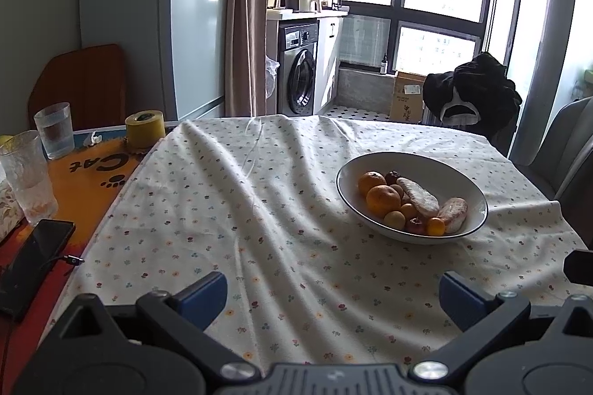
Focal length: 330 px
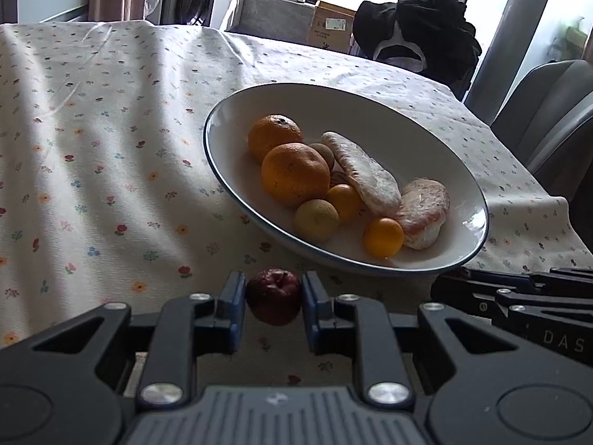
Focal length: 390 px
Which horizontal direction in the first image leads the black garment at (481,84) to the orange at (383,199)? Left.
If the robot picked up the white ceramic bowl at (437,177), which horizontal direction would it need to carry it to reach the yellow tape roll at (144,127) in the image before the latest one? Left.
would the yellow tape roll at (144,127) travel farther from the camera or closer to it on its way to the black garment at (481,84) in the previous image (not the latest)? Farther.
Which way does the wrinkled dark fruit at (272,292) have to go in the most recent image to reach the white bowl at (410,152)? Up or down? Up.
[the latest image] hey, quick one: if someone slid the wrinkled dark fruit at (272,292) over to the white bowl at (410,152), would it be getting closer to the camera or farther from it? Farther.
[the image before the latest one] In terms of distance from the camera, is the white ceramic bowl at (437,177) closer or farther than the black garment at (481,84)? Closer.
